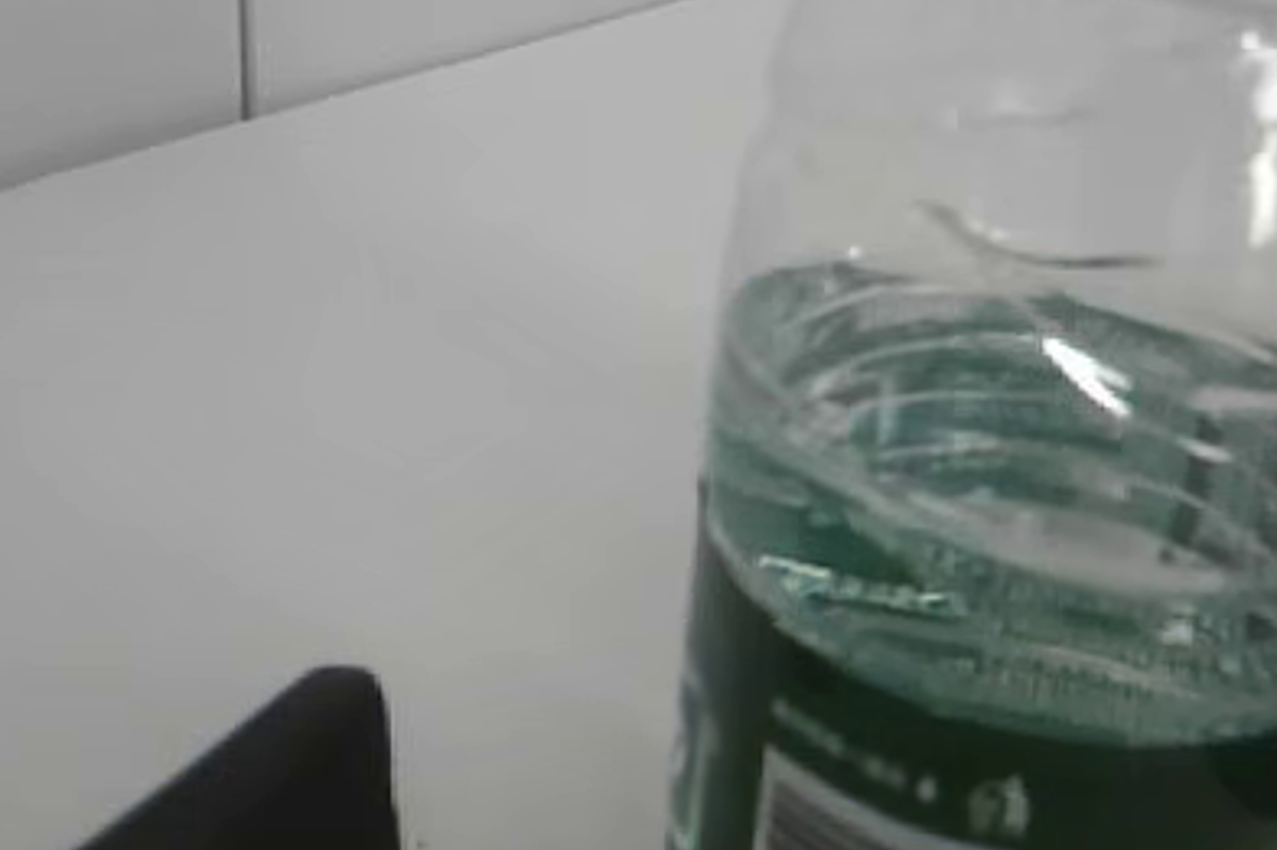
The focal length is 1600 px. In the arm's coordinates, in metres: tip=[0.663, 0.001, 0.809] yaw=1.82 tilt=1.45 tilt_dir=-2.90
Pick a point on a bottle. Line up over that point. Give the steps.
Bottle: at (1115, 206)
Where the gripper would land: (897, 780)
Offset right in the picture ≈ 0.074 m
Offset up in the picture ≈ 0.316 m
Picture right, in the arm's axes = (cos(yaw), sin(yaw)) = (cos(1.82), sin(1.82)) = (-0.247, 0.969)
Picture up, in the arm's axes = (-sin(yaw), cos(yaw)) = (-0.969, -0.247)
Move = offset right × picture right + offset up × picture up = 0.074 × (-0.247, 0.969) + 0.316 × (-0.969, -0.247) = (-0.324, -0.006) m
Goal = tip + move = (0.663, 0.001) + (-0.324, -0.006) = (0.339, -0.005) m
Distance to move = √((-0.324)² + (-0.006)²) = 0.324 m
Lined up before moving (within 0.02 m)? 0.324 ≥ 0.02, so no
